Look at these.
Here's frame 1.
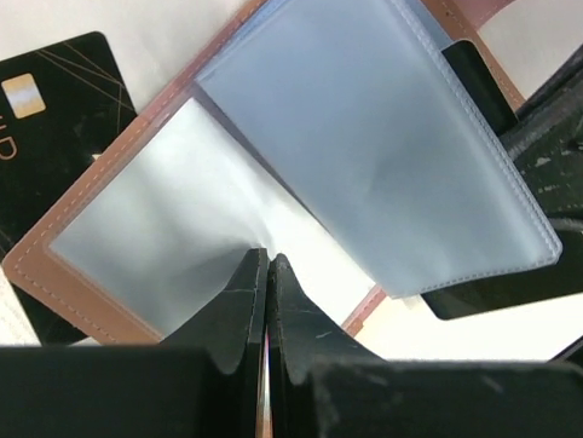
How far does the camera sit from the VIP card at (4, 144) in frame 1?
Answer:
12.9 centimeters
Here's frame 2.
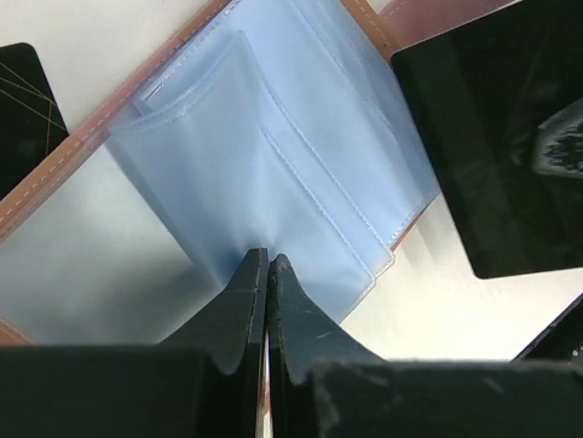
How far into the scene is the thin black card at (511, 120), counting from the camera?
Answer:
13.4 centimeters
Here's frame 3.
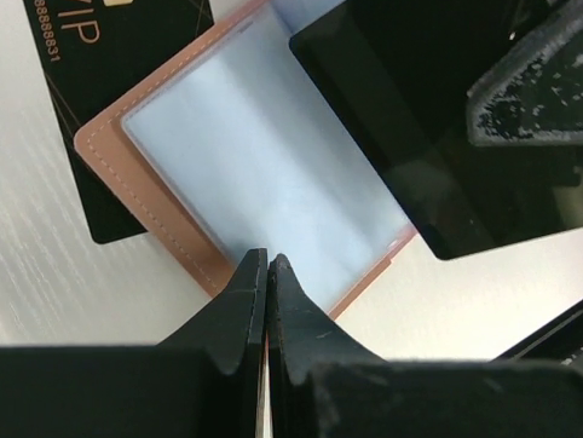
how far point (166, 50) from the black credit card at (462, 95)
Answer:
8.8 centimeters
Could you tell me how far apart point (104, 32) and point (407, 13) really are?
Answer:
8.7 centimeters
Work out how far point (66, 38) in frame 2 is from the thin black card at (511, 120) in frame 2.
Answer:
12.5 centimeters
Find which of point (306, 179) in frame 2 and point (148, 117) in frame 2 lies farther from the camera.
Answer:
Point (306, 179) in frame 2
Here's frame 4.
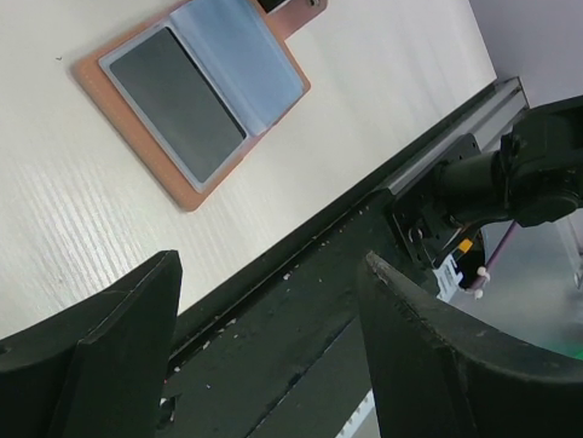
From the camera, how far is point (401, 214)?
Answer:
42.1 centimeters
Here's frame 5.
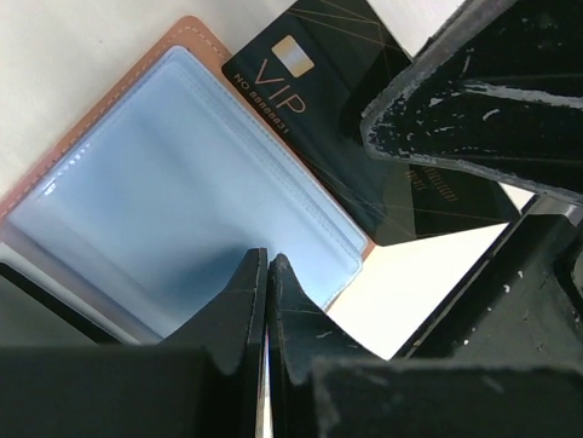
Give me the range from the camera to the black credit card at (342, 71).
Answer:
12.6 centimeters
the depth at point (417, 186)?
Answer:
14.3 centimeters
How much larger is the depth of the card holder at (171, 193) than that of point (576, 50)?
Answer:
4.7 centimeters
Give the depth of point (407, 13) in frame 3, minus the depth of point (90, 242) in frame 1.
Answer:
-2.1 centimeters
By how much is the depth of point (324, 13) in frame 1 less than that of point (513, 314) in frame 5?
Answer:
10.3 centimeters
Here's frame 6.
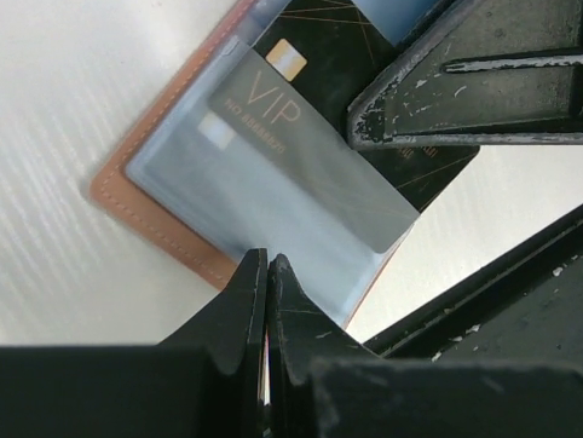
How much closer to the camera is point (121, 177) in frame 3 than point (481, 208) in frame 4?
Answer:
30.3 centimeters
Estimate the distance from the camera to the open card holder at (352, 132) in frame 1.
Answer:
12.7 centimeters
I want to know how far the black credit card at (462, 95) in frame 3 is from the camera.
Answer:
12.0 centimeters
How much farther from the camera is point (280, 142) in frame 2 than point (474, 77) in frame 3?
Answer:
3.1 centimeters
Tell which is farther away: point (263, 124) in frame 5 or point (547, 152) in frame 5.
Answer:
Point (263, 124) in frame 5
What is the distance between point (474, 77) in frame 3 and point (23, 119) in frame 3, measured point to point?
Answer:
12.3 centimeters
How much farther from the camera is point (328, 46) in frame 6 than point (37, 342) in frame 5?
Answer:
2.7 centimeters
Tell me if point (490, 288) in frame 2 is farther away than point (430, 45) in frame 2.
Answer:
Yes
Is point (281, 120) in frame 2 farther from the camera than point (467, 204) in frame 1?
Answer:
Yes
